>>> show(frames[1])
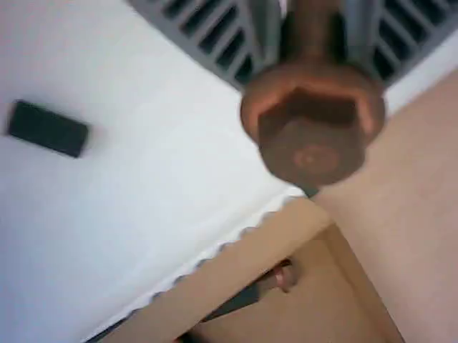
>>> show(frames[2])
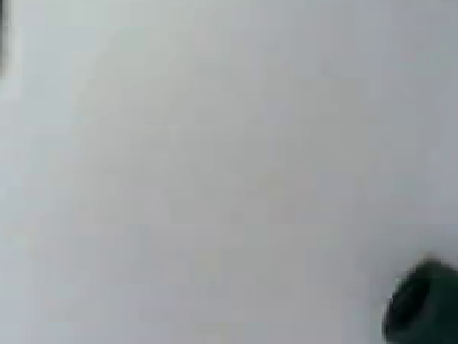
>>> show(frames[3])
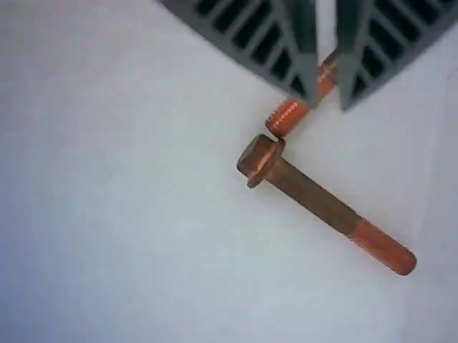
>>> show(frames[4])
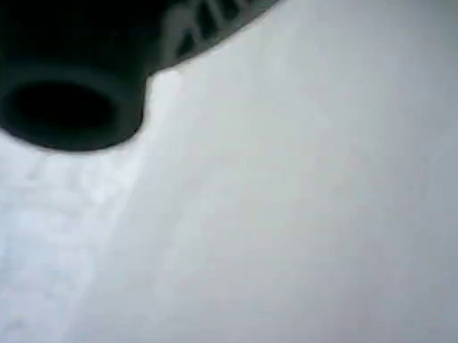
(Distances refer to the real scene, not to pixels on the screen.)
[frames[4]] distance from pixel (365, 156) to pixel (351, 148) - 0.9 cm
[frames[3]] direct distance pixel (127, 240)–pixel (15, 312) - 10.1 cm
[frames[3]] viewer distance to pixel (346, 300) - 24.0 cm
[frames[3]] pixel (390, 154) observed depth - 24.5 cm
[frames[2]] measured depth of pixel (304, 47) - 31.0 cm
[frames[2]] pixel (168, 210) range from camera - 28.2 cm
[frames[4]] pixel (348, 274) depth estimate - 25.1 cm
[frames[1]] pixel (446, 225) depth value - 29.4 cm
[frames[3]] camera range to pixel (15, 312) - 24.5 cm
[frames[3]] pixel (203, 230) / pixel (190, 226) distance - 1.0 cm
